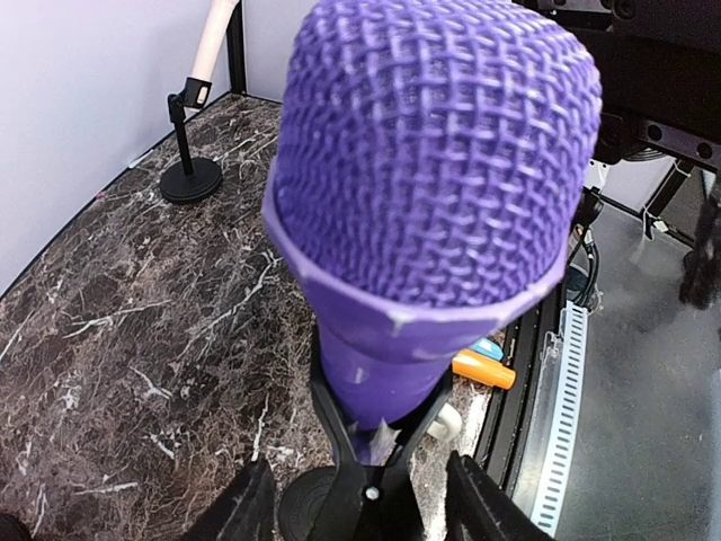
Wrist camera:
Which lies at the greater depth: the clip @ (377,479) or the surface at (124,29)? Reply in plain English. Between the clip @ (377,479) and the surface at (124,29), the greater distance from the camera belongs to the surface at (124,29).
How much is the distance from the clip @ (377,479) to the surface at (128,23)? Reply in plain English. A string stretched from the clip @ (377,479) to the surface at (128,23) would measure 29.7 inches.
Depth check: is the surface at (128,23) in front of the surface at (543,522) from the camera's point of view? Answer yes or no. No.
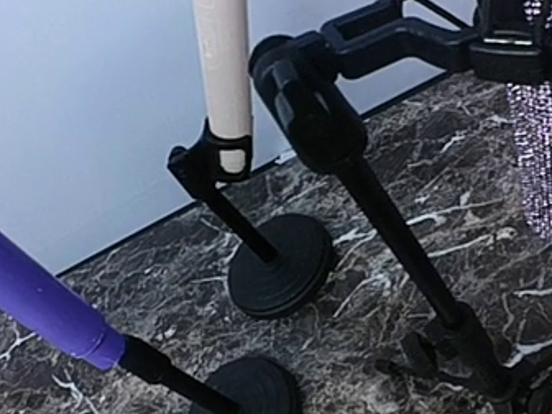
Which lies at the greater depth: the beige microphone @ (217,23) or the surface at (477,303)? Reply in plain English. Between the beige microphone @ (217,23) and the surface at (477,303), the greater distance from the camera belongs to the surface at (477,303).
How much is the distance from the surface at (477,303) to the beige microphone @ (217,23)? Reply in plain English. A string stretched from the surface at (477,303) to the beige microphone @ (217,23) would measure 10.8 inches.
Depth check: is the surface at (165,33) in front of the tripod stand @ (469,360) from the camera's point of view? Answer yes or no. No.
